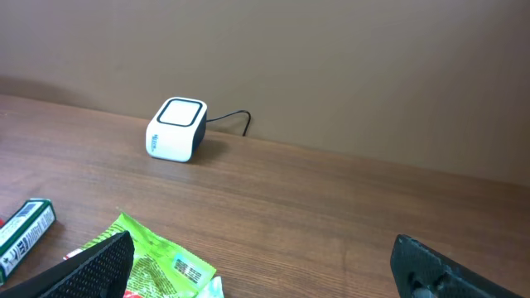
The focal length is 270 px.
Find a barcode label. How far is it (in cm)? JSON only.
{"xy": [183, 266], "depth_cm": 26.6}
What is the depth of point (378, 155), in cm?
61.1
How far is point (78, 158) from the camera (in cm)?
47.2
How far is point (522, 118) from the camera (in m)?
0.53
